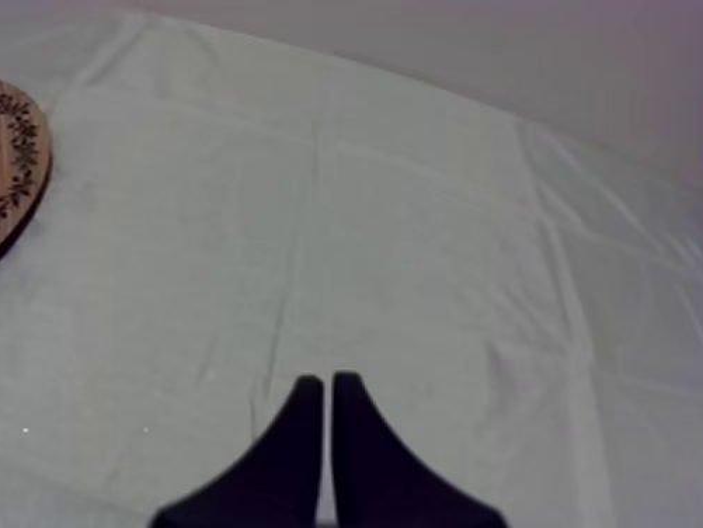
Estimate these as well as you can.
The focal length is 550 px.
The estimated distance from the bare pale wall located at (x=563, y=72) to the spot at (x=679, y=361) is thirty-six centimetres.
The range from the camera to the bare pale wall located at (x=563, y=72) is fifty-seven centimetres.
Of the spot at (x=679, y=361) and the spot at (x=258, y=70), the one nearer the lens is the spot at (x=679, y=361).
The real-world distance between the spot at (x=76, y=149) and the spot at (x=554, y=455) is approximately forty-two centimetres.
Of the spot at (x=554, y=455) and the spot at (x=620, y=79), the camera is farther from the spot at (x=620, y=79).
